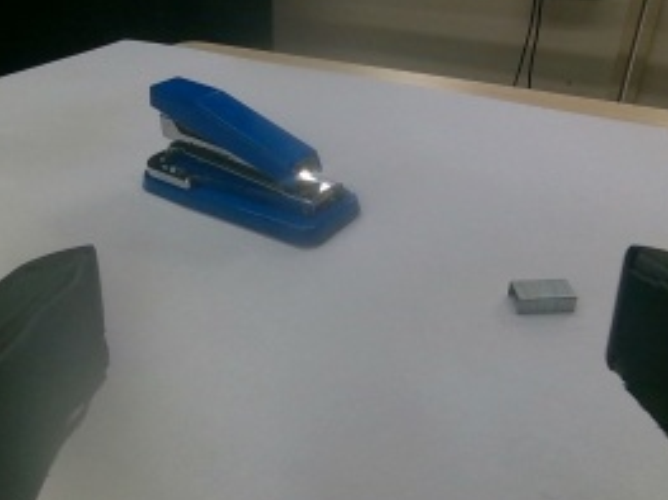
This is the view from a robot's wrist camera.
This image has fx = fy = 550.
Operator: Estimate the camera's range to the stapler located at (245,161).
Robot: About 11.4 in.
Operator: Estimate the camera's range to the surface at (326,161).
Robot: About 14.1 in.
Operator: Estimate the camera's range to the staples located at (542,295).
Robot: About 9.1 in.
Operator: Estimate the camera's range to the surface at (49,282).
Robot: About 2.8 in.
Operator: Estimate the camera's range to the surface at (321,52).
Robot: About 66.0 in.
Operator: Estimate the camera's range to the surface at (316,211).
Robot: About 11.0 in.
